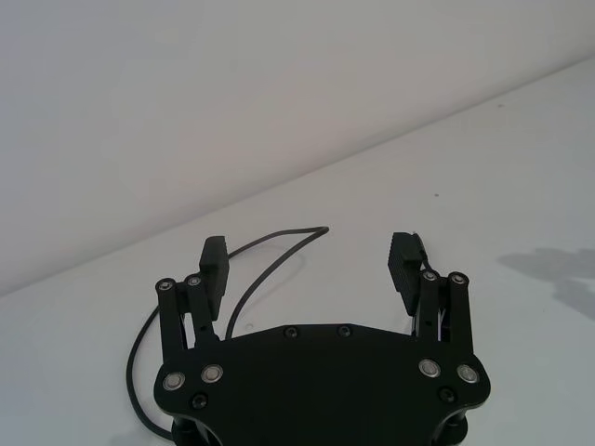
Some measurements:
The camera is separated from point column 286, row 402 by 9.7 cm.
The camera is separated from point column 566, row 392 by 28.0 cm.
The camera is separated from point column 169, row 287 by 15.1 cm.
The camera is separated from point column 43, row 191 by 46.9 cm.
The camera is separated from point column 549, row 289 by 34.7 cm.
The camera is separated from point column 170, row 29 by 45.5 cm.
